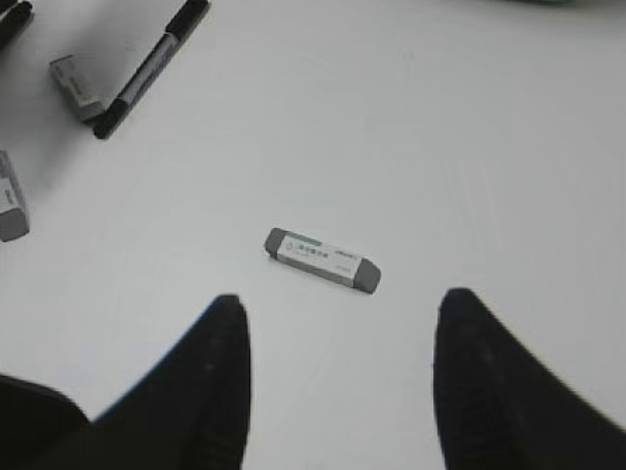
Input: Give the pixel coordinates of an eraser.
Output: (324, 258)
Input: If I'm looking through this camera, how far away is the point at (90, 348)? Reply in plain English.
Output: Depth: 34.5 cm.
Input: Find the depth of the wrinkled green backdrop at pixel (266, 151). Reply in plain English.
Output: I don't see any wrinkled green backdrop in this image.
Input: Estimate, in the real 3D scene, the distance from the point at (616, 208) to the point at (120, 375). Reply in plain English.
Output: Looks like 27.8 cm.
